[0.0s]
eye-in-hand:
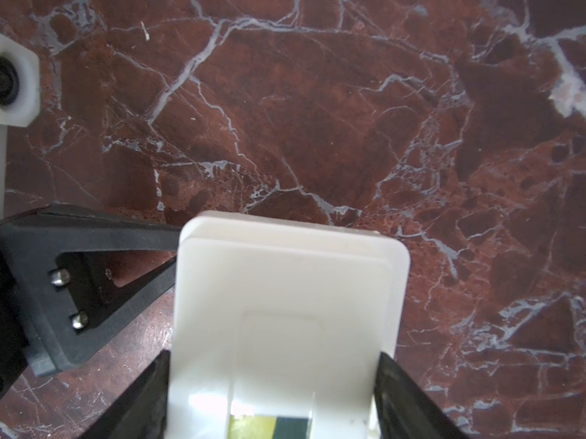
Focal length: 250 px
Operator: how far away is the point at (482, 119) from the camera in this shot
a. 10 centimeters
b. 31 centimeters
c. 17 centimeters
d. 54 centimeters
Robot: c
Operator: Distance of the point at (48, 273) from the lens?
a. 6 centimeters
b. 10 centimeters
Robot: b
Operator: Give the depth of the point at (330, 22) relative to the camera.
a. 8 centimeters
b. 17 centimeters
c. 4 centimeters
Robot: b
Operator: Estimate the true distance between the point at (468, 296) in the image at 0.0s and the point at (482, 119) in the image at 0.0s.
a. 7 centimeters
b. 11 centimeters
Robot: b
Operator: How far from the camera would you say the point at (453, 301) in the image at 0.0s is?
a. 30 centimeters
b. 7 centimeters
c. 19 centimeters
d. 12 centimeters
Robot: c
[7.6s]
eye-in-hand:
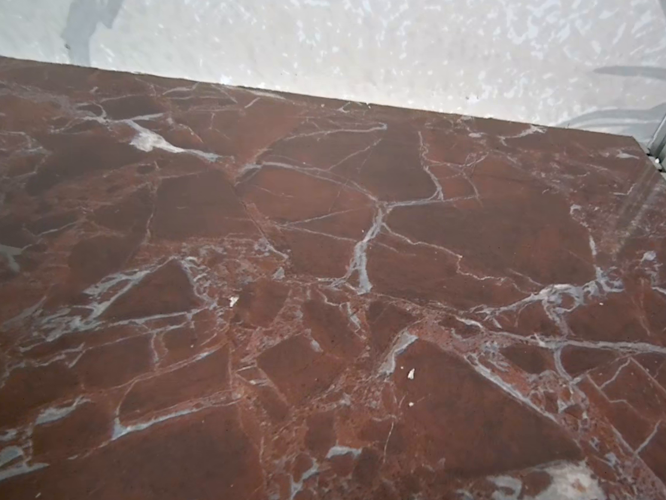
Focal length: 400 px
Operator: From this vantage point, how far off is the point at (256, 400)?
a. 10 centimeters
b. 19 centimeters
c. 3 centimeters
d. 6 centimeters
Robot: b
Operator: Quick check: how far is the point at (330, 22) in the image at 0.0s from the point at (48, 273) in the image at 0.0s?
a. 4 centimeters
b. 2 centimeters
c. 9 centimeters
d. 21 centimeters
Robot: d
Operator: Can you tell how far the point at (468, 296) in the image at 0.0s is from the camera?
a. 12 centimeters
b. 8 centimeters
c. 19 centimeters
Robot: c
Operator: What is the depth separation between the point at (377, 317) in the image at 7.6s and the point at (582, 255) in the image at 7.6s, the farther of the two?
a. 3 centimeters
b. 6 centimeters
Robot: a
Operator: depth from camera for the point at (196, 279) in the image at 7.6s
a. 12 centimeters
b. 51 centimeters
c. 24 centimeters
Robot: c
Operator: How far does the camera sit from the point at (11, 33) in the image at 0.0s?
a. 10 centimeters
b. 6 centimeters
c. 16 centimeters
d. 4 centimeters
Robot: c
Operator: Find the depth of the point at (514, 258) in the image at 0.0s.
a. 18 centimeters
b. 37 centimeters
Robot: a
